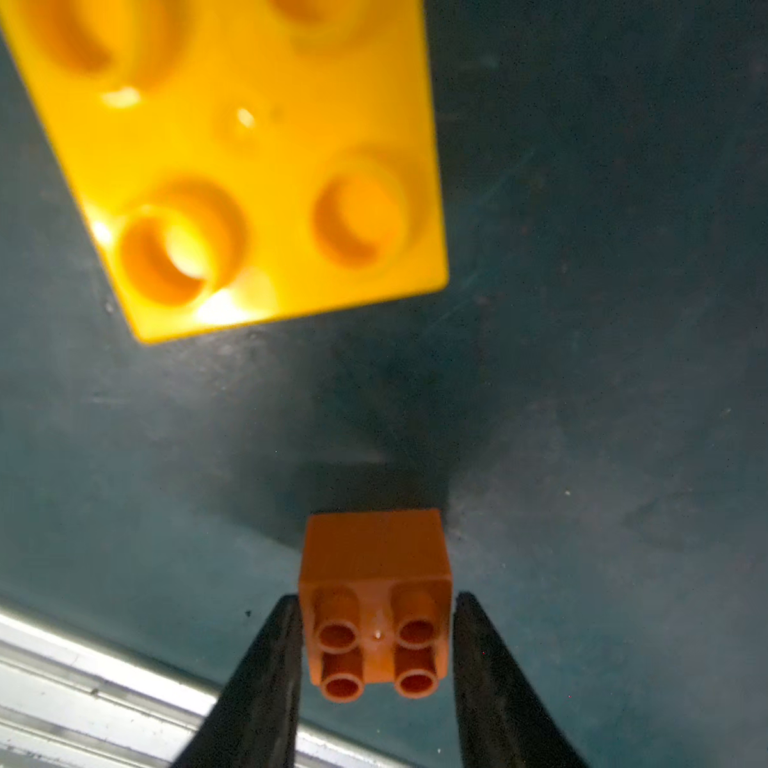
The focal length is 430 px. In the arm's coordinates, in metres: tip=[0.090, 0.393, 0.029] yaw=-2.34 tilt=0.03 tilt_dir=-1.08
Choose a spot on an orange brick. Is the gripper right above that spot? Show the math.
Orange brick: pixel (374, 551)
Spot straight below the gripper: (366, 624)
Gap right in the picture ≈ 0.002 m
Gap up in the picture ≈ 0.016 m
Picture right, in the arm's axes = (cos(yaw), sin(yaw)) = (cos(-2.34), sin(-2.34)) = (-0.696, -0.718)
Picture up, in the arm's axes = (-sin(yaw), cos(yaw)) = (0.718, -0.696)
Move = gap right × picture right + gap up × picture up = 0.002 × (-0.696, -0.718) + 0.016 × (0.718, -0.696) = (0.010, -0.013) m
Goal = tip + move = (0.090, 0.393) + (0.010, -0.013) = (0.100, 0.380) m
Distance to move = √(0.010² + (-0.013)²) = 0.016 m
Lined up (within 0.02 m)? 0.016 < 0.02, so yes
